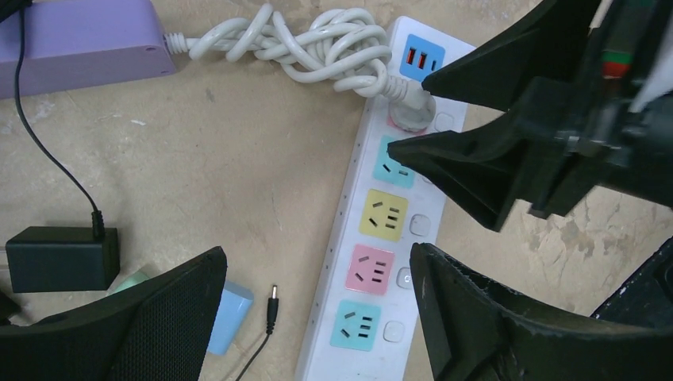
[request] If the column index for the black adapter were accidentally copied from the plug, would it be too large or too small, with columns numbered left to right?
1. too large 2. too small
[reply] 1
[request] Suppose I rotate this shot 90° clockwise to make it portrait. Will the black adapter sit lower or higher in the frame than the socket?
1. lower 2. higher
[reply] 2
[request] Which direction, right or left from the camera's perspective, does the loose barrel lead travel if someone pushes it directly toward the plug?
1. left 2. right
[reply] 2
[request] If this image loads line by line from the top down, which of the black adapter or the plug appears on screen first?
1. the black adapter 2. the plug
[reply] 2
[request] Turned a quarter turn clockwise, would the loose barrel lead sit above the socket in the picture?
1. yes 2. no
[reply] 1
